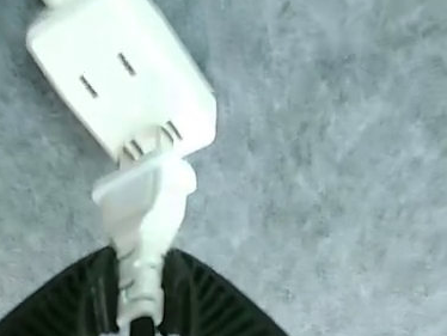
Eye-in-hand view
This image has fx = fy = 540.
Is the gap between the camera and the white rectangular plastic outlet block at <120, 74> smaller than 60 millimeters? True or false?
false
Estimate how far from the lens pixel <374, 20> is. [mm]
155 millimeters
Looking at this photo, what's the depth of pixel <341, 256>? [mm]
203 millimeters
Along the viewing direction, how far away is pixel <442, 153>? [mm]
178 millimeters
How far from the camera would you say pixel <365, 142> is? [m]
0.176 meters
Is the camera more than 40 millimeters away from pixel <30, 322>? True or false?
true
